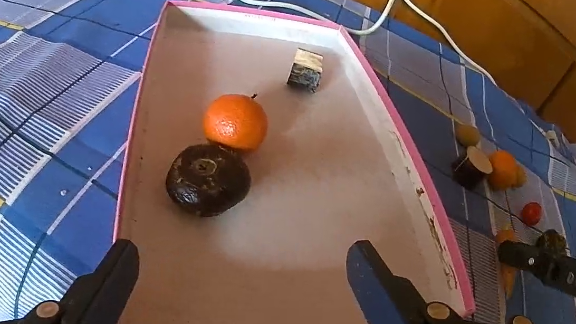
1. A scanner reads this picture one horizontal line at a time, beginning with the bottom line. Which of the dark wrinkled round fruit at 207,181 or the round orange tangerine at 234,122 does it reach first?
the dark wrinkled round fruit
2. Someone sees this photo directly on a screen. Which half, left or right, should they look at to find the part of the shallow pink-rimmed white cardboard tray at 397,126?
right
